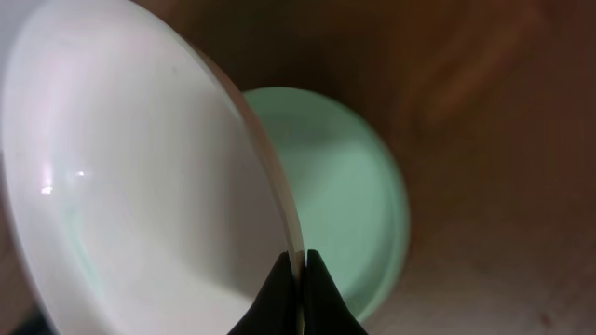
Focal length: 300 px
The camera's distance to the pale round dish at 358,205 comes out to 0.224 m.
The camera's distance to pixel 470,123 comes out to 0.209 m.
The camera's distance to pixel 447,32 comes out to 0.221 m.
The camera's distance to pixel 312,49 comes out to 0.256 m.
